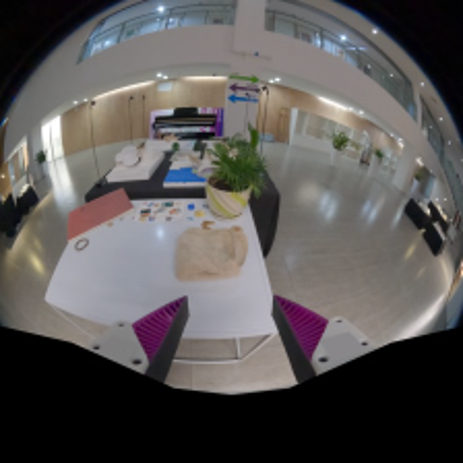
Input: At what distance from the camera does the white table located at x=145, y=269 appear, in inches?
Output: 20.4 inches.
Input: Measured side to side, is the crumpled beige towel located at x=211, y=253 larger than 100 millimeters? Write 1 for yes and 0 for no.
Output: 1
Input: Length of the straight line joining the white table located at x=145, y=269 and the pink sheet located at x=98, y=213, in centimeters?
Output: 44.7 centimeters.
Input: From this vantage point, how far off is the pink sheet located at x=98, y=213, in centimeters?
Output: 68.2 centimeters.
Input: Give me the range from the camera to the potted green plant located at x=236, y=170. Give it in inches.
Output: 23.4 inches.
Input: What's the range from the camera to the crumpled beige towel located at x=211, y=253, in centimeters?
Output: 56.6 centimeters.
